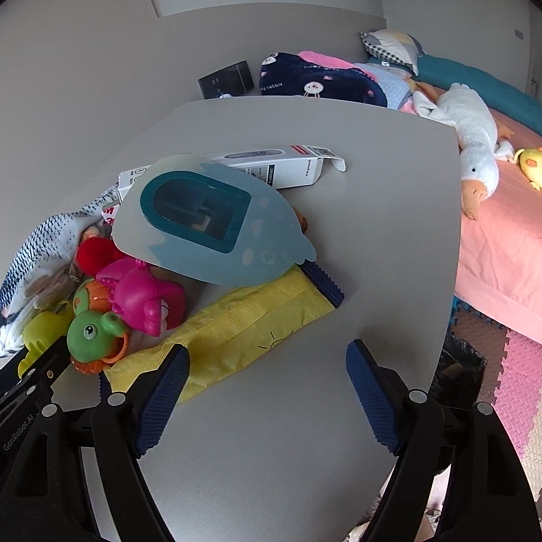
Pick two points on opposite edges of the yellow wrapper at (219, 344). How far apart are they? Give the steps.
True size ~ 3.7 cm
Edge pixels: (199, 311), (236, 371)
Size in the image = sqrt((236 - 199)**2 + (371 - 311)**2) = 70 px
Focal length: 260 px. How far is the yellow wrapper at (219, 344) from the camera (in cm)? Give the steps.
Depth = focal length * true size / size in the image = 260 * 3.7 / 70 = 13.7 cm
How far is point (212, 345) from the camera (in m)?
0.125
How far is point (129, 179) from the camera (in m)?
0.140
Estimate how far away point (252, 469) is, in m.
0.100
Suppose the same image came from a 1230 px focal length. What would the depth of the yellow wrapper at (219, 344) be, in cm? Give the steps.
Depth = focal length * true size / size in the image = 1230 * 3.7 / 70 = 65.0 cm
